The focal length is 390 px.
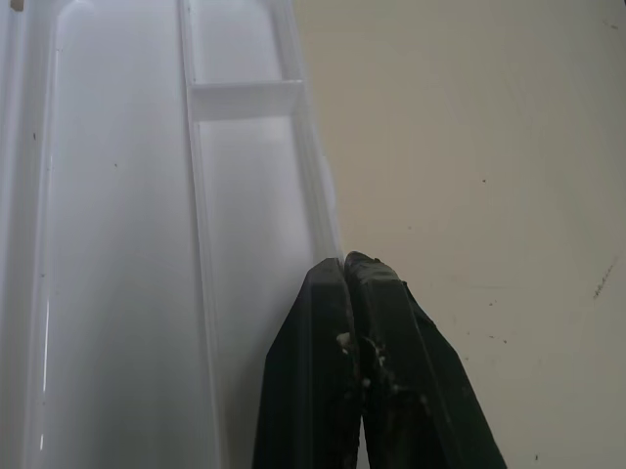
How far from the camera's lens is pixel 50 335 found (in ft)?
0.330

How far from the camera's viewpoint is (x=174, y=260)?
0.112 meters

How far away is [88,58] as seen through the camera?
0.132 metres

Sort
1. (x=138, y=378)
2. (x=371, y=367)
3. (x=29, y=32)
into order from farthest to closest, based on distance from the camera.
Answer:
1. (x=29, y=32)
2. (x=138, y=378)
3. (x=371, y=367)

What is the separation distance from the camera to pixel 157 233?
114 mm

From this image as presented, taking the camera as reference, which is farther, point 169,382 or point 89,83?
point 89,83

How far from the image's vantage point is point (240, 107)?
134 millimetres

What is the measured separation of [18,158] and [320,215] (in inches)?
3.59

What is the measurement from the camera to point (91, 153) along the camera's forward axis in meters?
0.120

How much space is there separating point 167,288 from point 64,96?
0.075 metres

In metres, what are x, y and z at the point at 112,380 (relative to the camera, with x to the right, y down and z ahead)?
(-0.051, 0.037, 0.099)

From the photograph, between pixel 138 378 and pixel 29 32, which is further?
pixel 29 32

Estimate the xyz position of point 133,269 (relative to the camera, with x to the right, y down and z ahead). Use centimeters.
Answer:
(-5.1, 0.9, 10.9)

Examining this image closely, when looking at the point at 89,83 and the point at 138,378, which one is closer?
the point at 138,378

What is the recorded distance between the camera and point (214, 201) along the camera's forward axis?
4.71 inches

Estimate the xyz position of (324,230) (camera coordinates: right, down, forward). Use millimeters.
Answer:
(3, -2, 122)

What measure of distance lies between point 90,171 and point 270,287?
6.6 centimetres

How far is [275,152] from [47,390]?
0.091 m

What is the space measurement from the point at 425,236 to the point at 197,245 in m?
0.073

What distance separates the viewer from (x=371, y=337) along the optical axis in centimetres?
6.5

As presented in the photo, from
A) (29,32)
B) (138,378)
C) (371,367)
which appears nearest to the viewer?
(371,367)

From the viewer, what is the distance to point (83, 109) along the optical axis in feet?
0.410

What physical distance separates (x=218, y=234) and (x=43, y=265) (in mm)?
48
